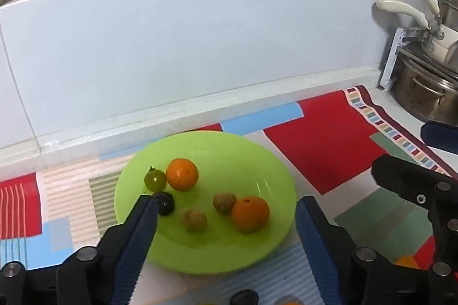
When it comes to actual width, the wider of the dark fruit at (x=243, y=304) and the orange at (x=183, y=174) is the orange.
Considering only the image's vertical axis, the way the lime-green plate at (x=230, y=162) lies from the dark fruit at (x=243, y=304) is up.
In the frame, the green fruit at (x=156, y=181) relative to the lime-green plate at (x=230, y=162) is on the left.
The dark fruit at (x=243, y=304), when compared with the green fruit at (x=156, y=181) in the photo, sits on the right.
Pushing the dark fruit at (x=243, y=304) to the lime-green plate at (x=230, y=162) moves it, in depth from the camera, farther
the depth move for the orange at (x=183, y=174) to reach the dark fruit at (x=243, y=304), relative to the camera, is closer
